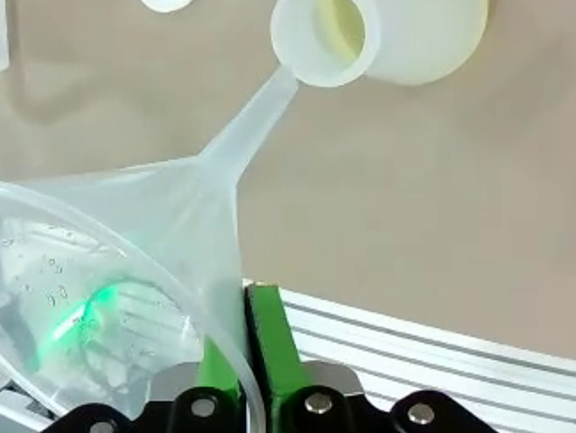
depth from camera for the surface at <293, 208>
I need it in cm. Number only. 50
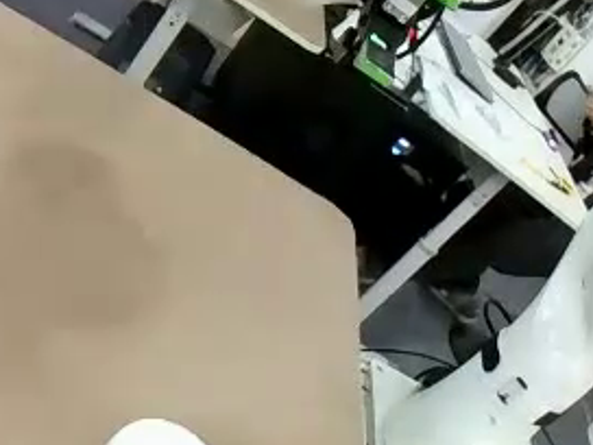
depth from camera for the surface at <46, 395>
I need it in cm. Number only. 49
